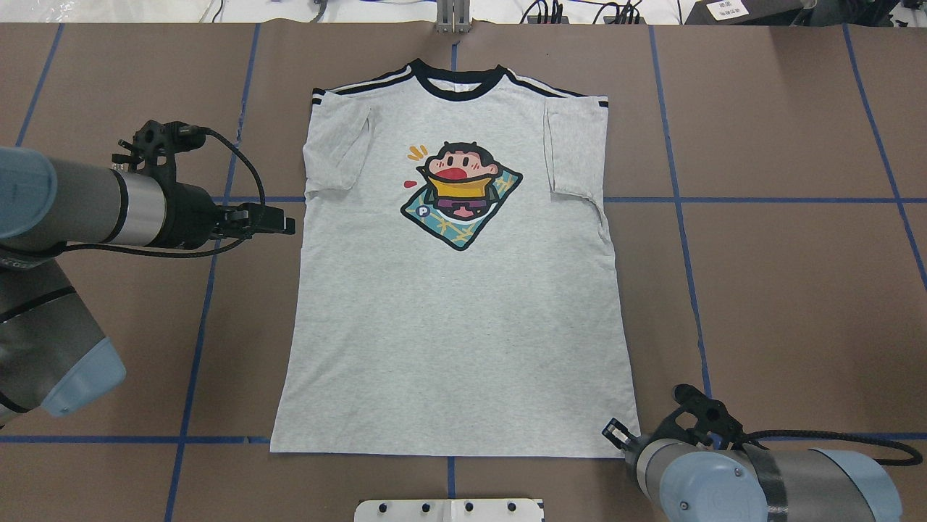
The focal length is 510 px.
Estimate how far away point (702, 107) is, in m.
0.97
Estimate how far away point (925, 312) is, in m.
0.83
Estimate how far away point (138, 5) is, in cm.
118.9
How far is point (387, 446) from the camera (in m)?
0.75
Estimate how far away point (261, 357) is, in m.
0.80
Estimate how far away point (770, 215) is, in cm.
89.5
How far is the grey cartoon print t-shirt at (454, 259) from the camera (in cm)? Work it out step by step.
Physical span ≈ 53.7 cm
Edges: (296, 255), (613, 263)
Apparent span = sqrt((613 - 296)^2 + (263 - 255)^2) = 317 px
Depth = focal length * physical span / apparent span = 510 * 53.7 / 317 = 86.4 cm
